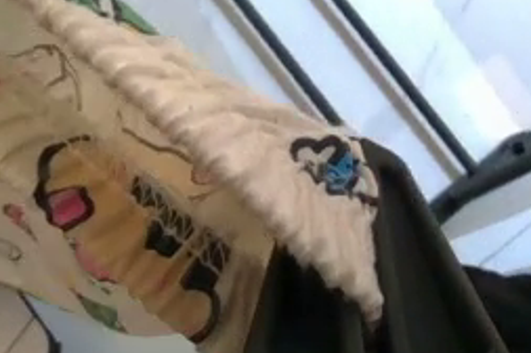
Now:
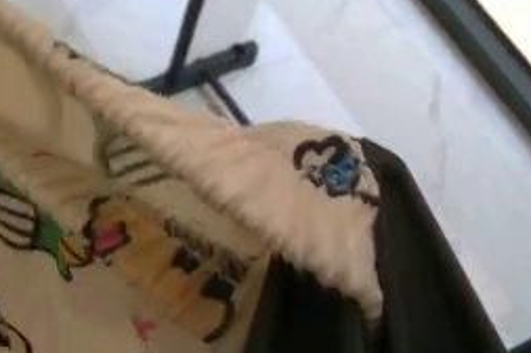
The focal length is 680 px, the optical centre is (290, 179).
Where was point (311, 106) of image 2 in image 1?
out of view
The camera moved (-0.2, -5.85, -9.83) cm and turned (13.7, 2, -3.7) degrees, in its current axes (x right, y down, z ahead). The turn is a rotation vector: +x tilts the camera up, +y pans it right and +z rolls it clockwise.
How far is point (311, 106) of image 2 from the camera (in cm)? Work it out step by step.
In image 1: out of view, so can't triangulate
Depth by eye ≈ 108.9 cm
